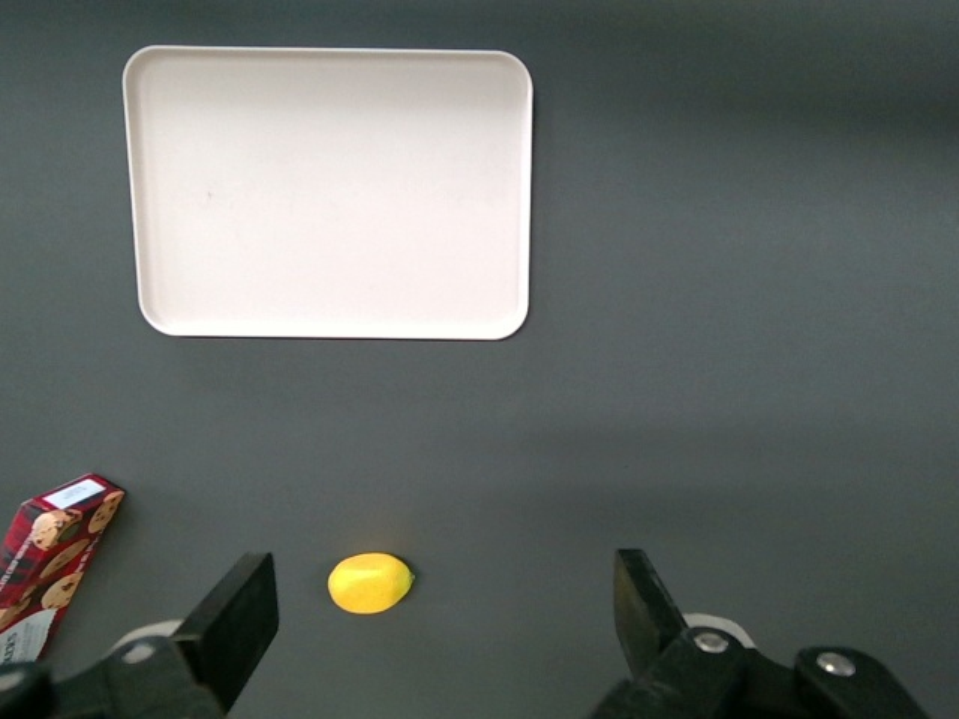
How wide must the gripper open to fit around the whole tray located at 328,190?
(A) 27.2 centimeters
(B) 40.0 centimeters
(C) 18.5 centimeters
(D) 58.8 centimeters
A
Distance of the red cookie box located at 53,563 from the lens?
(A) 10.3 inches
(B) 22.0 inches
B
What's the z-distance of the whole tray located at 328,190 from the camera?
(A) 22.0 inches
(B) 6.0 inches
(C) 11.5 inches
A
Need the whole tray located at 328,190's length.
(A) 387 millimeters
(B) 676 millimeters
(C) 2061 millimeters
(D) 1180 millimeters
A
